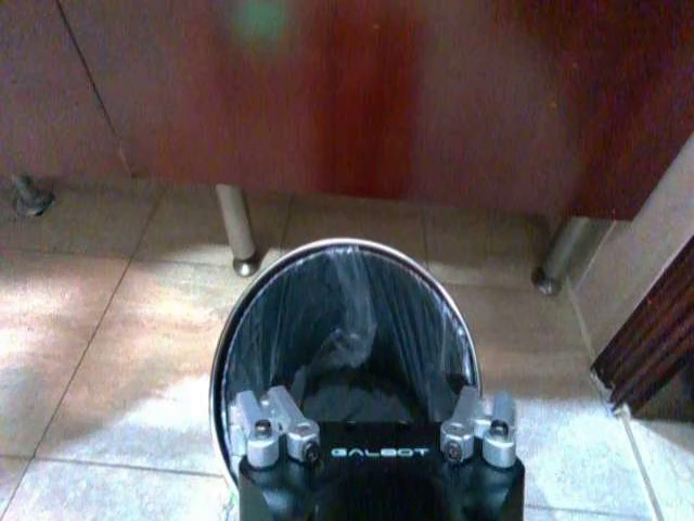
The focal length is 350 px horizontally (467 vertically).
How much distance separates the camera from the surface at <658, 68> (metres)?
~0.394 m
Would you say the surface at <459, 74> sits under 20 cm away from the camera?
no
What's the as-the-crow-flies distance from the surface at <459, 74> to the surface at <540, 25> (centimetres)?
~9.0 cm
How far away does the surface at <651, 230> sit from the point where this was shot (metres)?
~0.497 m
